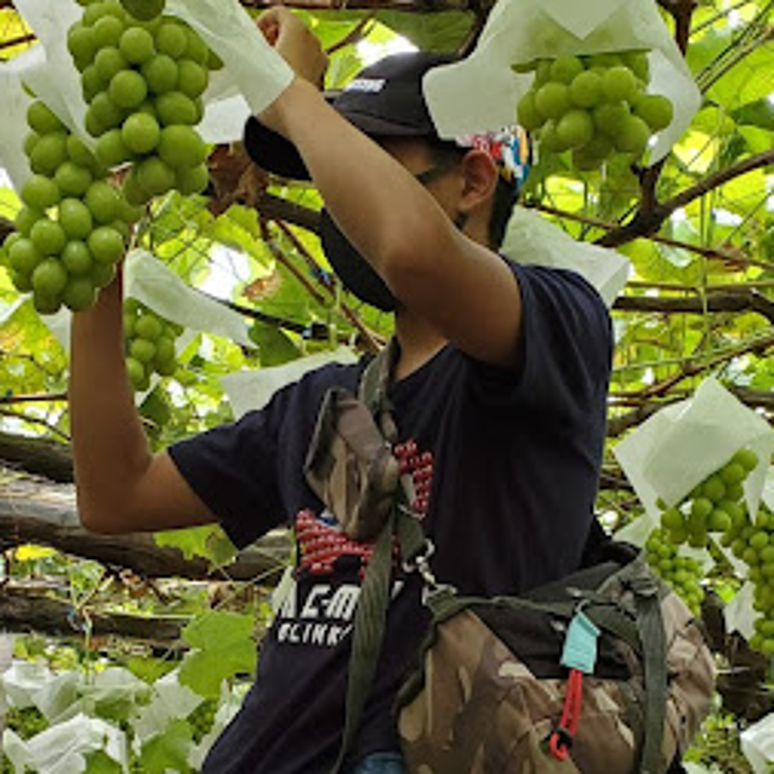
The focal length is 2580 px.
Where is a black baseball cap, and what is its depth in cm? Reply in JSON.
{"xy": [362, 108], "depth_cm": 232.6}
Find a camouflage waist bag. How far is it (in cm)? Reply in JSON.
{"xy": [518, 671], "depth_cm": 227.4}
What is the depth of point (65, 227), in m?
1.830
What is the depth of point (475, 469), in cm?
237.6
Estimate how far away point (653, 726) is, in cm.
234.9
